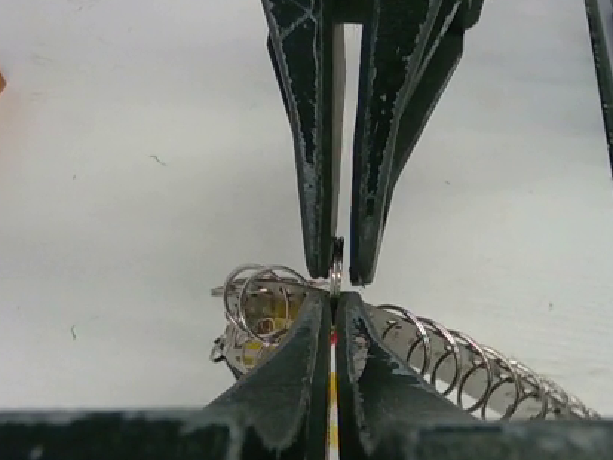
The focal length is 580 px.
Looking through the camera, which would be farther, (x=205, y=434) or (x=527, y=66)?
(x=527, y=66)

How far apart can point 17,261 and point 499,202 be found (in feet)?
0.996

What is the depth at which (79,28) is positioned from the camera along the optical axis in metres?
0.528

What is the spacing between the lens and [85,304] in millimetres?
344

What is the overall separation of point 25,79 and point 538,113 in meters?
0.407

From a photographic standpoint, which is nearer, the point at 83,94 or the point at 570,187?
the point at 570,187

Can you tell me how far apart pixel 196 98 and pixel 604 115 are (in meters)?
0.304

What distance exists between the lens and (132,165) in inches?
16.22

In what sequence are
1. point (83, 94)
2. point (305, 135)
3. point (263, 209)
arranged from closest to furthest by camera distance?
point (305, 135), point (263, 209), point (83, 94)

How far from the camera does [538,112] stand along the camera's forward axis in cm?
40.9

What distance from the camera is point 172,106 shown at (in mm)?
448

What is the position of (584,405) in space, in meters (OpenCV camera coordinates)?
(0.137, 0.087, 0.276)

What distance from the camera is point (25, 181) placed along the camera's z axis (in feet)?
1.353

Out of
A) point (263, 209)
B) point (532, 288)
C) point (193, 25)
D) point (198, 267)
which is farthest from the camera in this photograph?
point (193, 25)

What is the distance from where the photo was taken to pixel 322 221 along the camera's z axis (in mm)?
134

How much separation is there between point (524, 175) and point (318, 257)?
0.907ft

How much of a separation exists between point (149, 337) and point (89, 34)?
319 mm

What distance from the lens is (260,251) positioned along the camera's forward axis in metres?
0.355

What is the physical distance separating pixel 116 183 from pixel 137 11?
0.713 feet

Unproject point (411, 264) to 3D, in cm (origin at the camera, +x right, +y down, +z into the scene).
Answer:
(6.2, 2.0, 33.8)

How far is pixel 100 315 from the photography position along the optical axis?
0.338 metres

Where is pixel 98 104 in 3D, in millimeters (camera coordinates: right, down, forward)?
(-160, -97, 458)

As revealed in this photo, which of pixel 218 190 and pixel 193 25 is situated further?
pixel 193 25
